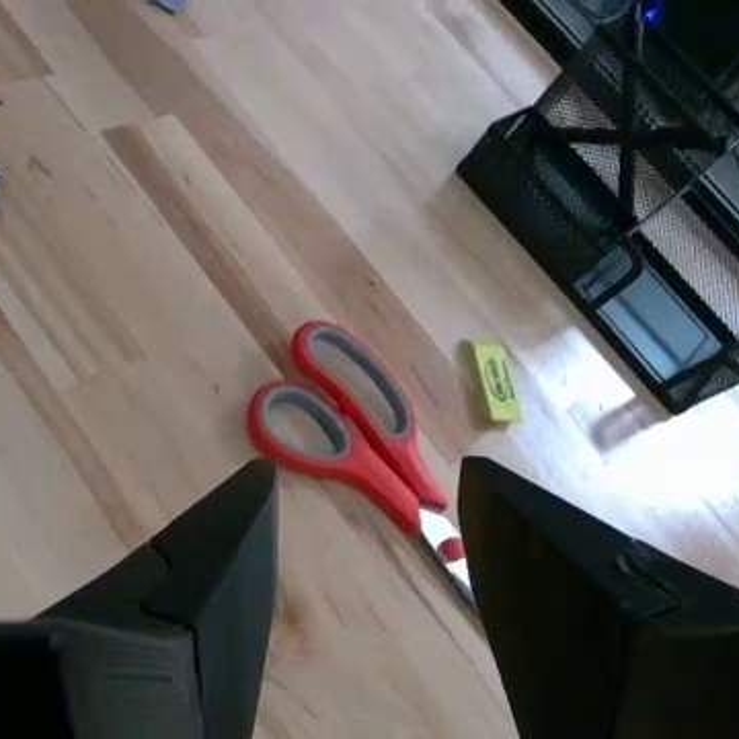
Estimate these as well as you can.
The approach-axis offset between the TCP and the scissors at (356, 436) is 16.4 centimeters.
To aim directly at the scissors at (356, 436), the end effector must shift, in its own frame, down.
